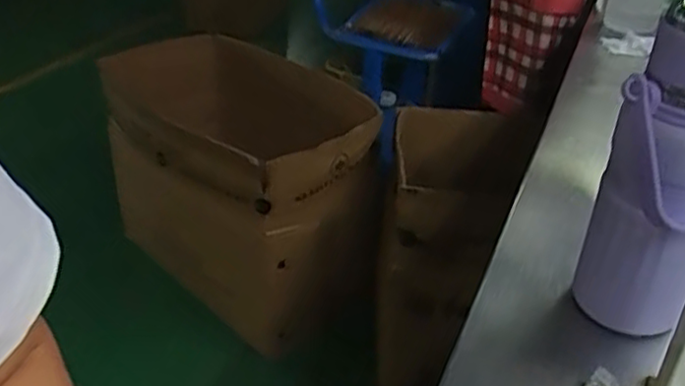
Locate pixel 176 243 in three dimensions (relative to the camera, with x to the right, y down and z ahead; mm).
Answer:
(-365, 111, 1506)

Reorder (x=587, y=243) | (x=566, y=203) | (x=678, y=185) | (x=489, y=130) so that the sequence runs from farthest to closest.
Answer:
(x=489, y=130)
(x=566, y=203)
(x=587, y=243)
(x=678, y=185)

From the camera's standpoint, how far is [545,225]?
0.73 meters

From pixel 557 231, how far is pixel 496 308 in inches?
5.06

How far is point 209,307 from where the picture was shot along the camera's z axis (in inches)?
61.43

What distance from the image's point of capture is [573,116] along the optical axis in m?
0.93

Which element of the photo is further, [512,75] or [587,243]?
[512,75]

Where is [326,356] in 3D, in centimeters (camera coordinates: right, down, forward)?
(-3.3, 33.7, 140.7)

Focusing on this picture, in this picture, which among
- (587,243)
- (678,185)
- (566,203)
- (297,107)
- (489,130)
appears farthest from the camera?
(297,107)

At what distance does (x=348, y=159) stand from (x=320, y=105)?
0.462ft

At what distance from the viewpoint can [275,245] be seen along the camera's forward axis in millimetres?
1314

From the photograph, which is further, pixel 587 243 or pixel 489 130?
pixel 489 130

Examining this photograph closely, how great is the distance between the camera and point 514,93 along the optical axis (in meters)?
1.39

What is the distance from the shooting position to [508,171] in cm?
119.3

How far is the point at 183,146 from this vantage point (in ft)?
4.20

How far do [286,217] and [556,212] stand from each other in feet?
2.08

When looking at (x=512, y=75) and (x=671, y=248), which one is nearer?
(x=671, y=248)

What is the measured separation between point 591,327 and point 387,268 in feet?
2.32

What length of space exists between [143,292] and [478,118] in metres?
0.92

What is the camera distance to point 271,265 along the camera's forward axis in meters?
1.36

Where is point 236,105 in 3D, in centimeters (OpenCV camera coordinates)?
(-22.1, -18.2, 143.0)

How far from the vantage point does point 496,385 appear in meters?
0.52

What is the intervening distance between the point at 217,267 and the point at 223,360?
0.780ft
